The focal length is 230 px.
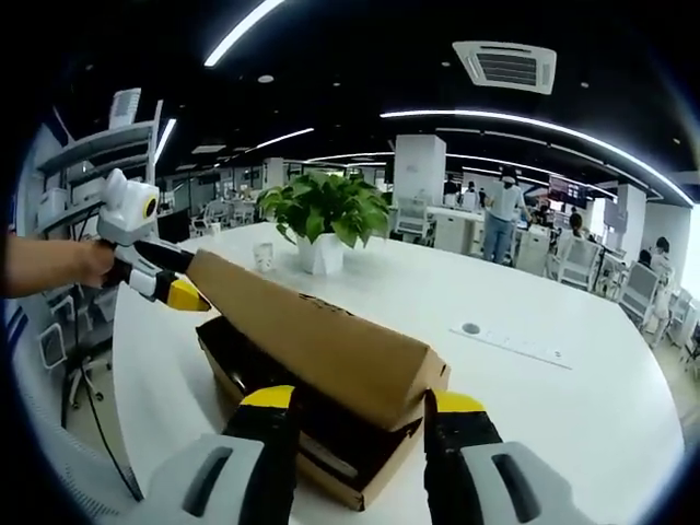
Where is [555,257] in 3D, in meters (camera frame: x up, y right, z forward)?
(0.280, 2.320, 2.036)

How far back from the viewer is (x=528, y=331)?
1.362 feet

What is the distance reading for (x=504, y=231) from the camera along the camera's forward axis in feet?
7.457

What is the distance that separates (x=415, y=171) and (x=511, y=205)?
10.186 feet

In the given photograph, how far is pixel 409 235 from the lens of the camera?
3350 mm

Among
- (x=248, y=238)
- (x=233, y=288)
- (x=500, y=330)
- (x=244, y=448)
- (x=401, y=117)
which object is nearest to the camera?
(x=244, y=448)

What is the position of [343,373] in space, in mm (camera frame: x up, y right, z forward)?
(-40, -7, 94)

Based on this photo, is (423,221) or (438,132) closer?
(423,221)

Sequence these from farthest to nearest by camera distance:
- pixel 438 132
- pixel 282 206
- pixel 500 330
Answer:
pixel 438 132, pixel 282 206, pixel 500 330

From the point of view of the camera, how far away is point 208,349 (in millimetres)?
236

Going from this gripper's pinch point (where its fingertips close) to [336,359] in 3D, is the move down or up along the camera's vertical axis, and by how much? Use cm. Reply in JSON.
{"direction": "up", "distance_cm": 2.0}

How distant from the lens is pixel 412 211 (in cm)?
324.3

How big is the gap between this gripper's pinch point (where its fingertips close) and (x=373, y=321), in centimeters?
33.9

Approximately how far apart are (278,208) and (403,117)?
4.651m

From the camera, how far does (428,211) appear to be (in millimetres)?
3122

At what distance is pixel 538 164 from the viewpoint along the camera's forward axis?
13.334 feet

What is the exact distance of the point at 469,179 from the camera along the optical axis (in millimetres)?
5328

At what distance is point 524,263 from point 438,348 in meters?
2.899

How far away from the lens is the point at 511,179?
203.0cm

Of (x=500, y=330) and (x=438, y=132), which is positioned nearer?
(x=500, y=330)

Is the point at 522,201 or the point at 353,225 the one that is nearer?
the point at 353,225

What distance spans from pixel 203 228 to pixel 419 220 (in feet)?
13.942

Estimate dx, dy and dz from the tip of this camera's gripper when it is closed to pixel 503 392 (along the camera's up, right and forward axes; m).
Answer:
(-0.114, 0.206, 0.147)

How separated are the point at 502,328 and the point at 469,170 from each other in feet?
20.742

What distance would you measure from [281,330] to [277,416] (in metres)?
0.053

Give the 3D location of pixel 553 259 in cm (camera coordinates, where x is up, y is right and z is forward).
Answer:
(25.5, 231.7, 205.7)

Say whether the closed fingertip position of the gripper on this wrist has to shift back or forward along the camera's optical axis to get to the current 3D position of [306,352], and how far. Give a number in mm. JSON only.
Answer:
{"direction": "back", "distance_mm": 21}
